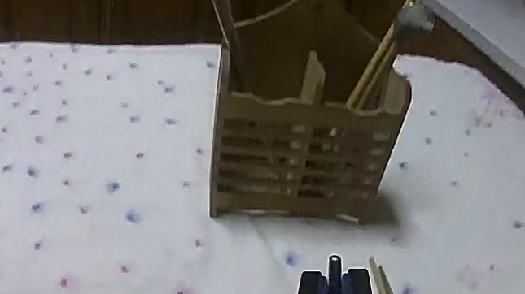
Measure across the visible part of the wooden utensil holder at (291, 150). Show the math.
Physical span ≈ 14.7 cm
Edges: (217, 99), (406, 110)
Span in the image = √((406 − 217)² + (110 − 99)²) = 189 px
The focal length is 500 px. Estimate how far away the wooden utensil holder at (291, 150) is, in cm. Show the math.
Depth = focal length × physical span / span in the image = 500 × 14.7 / 189 = 38.9 cm
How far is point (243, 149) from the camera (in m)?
0.386
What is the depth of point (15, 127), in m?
0.440
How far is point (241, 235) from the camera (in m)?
0.405
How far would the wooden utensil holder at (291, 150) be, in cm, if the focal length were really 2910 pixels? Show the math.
Depth = focal length × physical span / span in the image = 2910 × 14.7 / 189 = 226.3 cm
